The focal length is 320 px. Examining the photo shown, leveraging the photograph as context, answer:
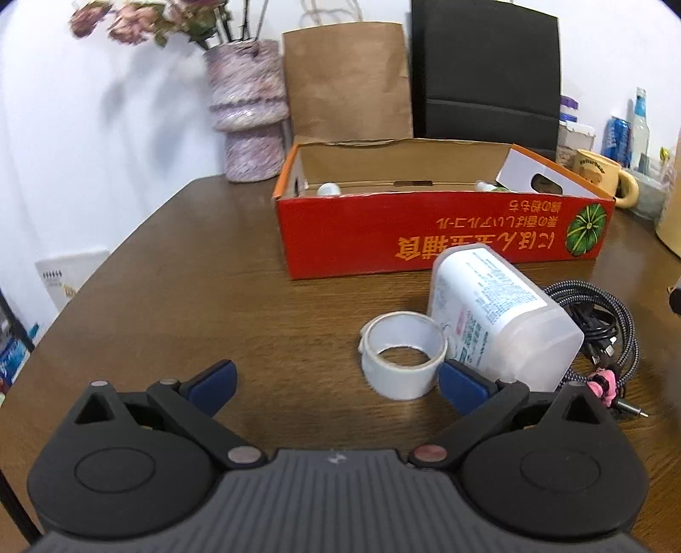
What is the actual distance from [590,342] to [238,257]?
30.5cm

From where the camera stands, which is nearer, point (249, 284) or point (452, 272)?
point (452, 272)

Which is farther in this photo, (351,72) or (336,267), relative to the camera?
(351,72)

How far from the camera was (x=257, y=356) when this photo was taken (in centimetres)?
19.3

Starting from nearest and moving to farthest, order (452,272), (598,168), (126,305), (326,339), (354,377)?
(452,272) < (354,377) < (326,339) < (126,305) < (598,168)

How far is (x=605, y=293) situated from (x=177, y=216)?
1.639 feet

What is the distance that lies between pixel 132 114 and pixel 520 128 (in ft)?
2.51

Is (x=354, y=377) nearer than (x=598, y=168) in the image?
Yes

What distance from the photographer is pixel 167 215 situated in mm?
417

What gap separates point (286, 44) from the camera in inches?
16.68

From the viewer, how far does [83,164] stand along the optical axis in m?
0.56

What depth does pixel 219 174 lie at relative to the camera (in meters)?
0.57

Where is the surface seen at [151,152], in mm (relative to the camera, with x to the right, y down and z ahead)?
(-408, -287, 563)

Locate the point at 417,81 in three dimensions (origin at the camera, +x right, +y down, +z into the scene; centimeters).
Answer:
(13.0, -33.4, 43.5)

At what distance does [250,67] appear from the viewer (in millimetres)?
380

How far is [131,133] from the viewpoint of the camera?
53.2 centimetres

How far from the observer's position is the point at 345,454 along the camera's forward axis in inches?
2.34

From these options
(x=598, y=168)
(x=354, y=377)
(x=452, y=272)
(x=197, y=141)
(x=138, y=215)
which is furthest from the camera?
(x=138, y=215)

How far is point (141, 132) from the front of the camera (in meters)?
0.53

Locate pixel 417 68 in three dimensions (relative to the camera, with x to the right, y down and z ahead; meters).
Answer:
(0.129, -0.356, 0.426)

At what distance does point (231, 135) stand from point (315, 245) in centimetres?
34.3

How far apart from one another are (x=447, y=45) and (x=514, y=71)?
0.12 m

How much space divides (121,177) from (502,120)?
2.618ft
